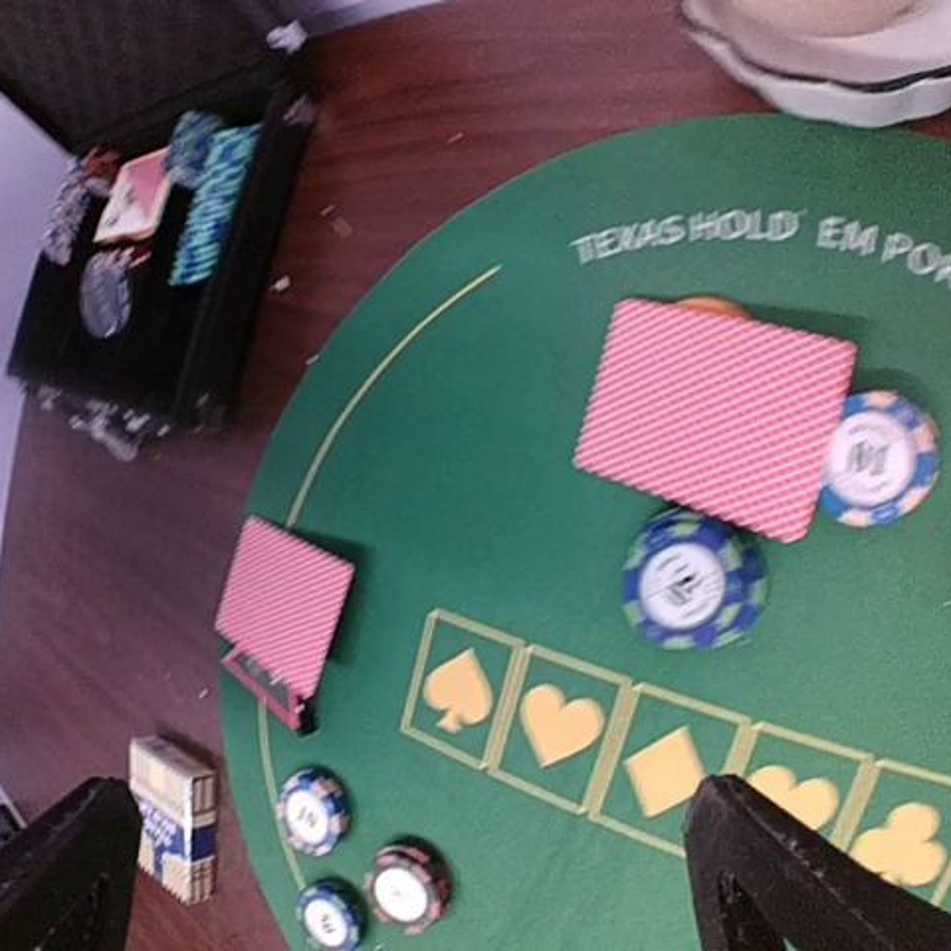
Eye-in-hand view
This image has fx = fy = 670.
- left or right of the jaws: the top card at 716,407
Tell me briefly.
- Going by the photo, right.
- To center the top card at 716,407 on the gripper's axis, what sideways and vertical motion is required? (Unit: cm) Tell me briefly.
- Move 10.1 centimeters right and 2.4 centimeters up.
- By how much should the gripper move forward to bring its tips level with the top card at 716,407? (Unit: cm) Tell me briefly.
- 13.3 centimeters along the approach axis.
